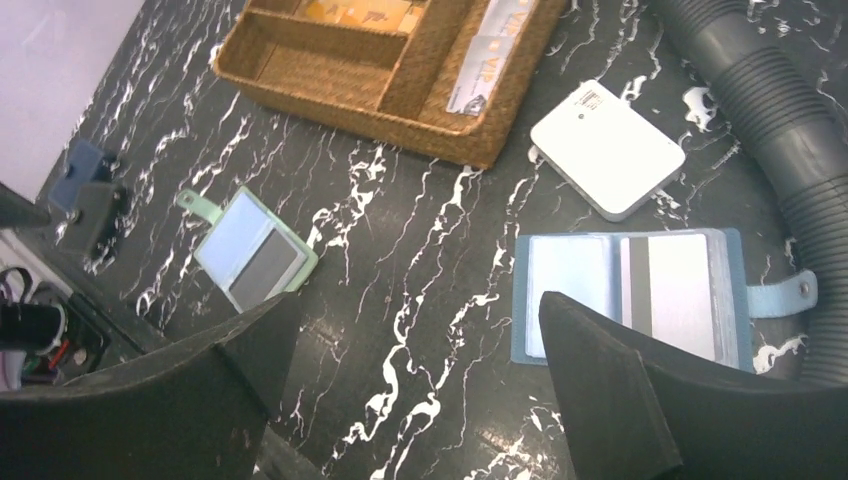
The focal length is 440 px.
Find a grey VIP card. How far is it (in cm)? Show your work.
Pixel: (490, 49)
Opposite edges: (464, 113), (494, 37)
Size in the image = √((494 − 464)² + (113 − 37)²) = 82 px
Actual size ≈ 8.4 cm
Distance from the camera = focal length × actual size / size in the image = 440 × 8.4 / 82 = 45.1 cm
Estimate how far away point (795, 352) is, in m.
0.275
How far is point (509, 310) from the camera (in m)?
0.355
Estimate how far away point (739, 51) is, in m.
0.297
